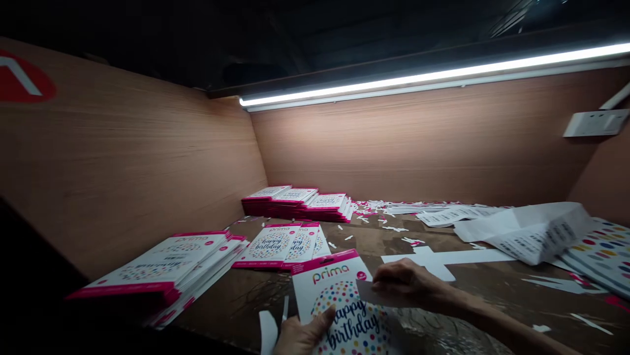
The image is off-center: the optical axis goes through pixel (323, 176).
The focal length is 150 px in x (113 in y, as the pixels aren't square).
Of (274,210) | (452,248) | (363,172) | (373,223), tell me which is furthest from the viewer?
(363,172)

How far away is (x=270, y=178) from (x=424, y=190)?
741 mm

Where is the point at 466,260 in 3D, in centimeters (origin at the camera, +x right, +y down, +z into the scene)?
(33.8, 26.4, 36.6)

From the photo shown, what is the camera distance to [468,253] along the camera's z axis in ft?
1.29

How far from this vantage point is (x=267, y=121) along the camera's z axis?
66.1 cm

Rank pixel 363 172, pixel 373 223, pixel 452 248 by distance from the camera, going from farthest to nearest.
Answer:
pixel 363 172 > pixel 373 223 > pixel 452 248

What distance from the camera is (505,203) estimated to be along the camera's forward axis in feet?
2.10

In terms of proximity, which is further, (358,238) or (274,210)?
(274,210)

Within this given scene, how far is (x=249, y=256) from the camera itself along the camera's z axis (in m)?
0.42

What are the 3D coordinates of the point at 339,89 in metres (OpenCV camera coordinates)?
(0.047, -0.378, 0.506)

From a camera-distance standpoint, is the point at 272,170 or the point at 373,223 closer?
the point at 373,223

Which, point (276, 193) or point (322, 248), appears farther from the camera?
point (276, 193)

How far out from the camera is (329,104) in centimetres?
58.9

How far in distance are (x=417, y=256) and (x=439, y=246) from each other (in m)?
0.09

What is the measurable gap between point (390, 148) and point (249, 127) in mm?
604

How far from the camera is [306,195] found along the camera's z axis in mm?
652

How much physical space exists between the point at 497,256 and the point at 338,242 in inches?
15.34

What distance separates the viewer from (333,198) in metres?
0.67

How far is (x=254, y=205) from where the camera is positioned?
64.5 centimetres

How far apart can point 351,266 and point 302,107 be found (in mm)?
684

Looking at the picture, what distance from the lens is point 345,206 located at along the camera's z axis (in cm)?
64.1

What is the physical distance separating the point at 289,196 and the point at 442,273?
0.53 m

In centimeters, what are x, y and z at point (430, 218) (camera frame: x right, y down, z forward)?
(37.4, 19.7, 54.7)
